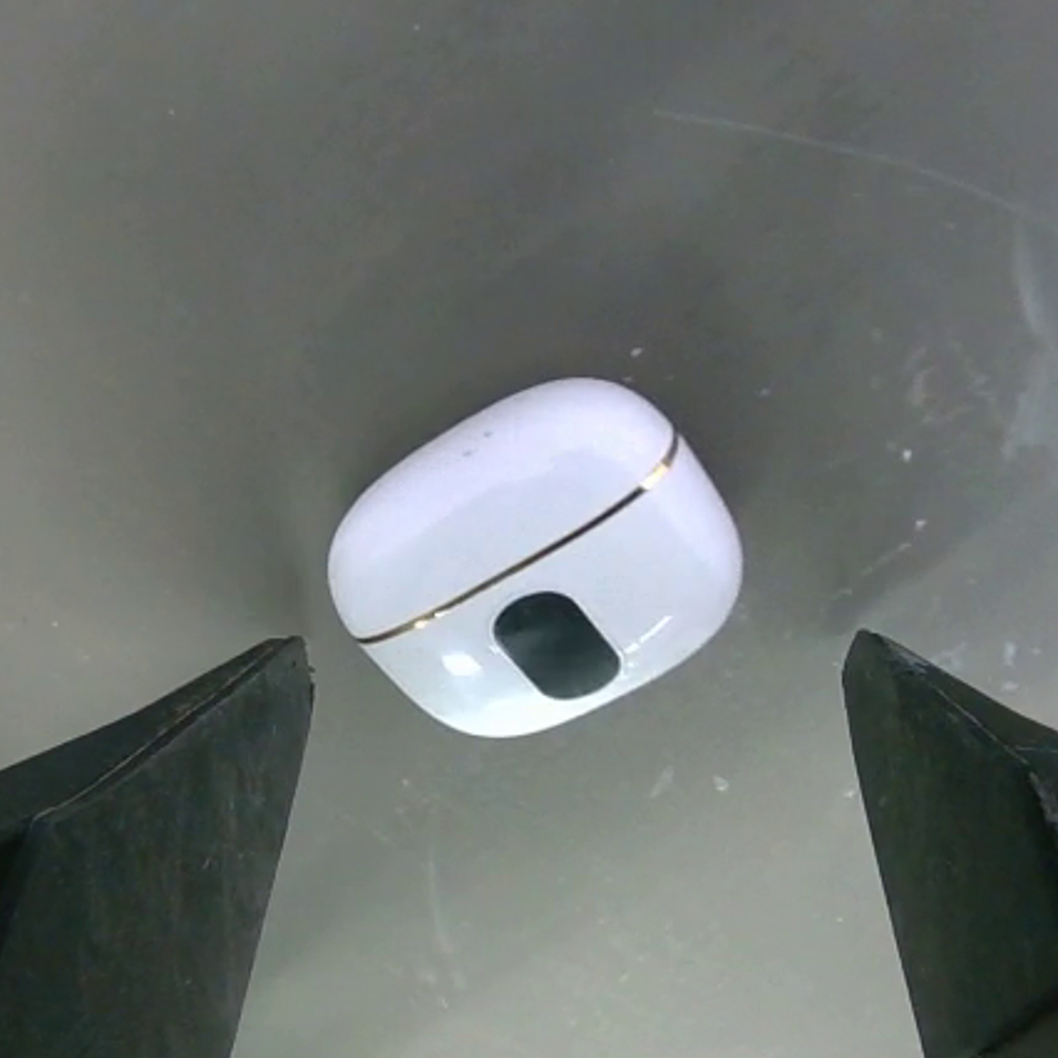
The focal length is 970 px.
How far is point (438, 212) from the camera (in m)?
0.124
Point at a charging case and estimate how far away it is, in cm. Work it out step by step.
Position in the image: (545, 560)
Edges: (376, 659), (698, 466)
Apparent span = √((698 - 376)² + (659 - 466)²) = 375 px
True span ≈ 5.0 cm
Depth = focal length × true span / apparent span = 970 × 5.0 / 375 = 12.9 cm
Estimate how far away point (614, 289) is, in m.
0.129
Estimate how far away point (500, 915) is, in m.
0.193
